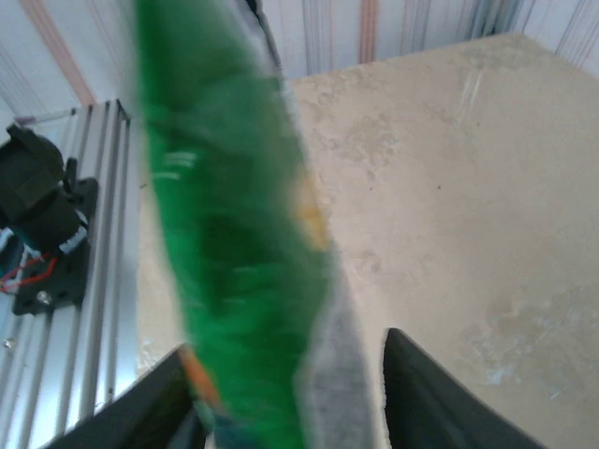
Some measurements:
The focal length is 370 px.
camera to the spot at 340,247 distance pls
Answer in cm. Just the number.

40.5

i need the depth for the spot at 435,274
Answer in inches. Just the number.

14.7

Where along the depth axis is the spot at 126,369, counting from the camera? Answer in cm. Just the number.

34.0

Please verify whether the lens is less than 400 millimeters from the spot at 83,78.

No

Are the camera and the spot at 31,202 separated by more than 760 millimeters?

No

